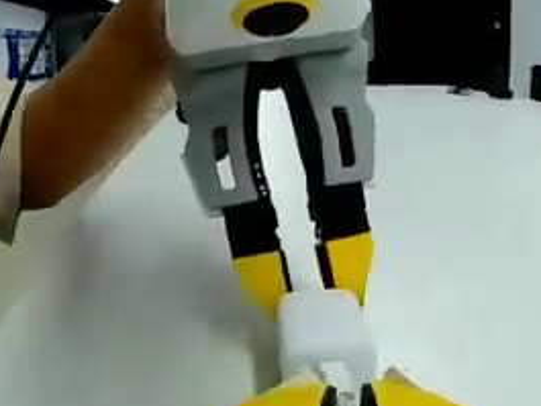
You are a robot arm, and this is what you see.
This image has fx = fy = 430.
What is the true 3D distance from point (x=209, y=149) to point (x=435, y=323)? About 13.9 centimetres apart.
Depth difference? point (x=150, y=333) vs. point (x=199, y=21). It's 6.9 centimetres deeper.
What distance separates point (x=162, y=349) from the camera? About 19.6 centimetres from the camera.
Find the real distance, not the image one, between point (x=199, y=21) and point (x=125, y=302). 16.4 centimetres
Given point (x=386, y=162) and point (x=125, y=302), return the one farther from the camera. That's point (x=386, y=162).
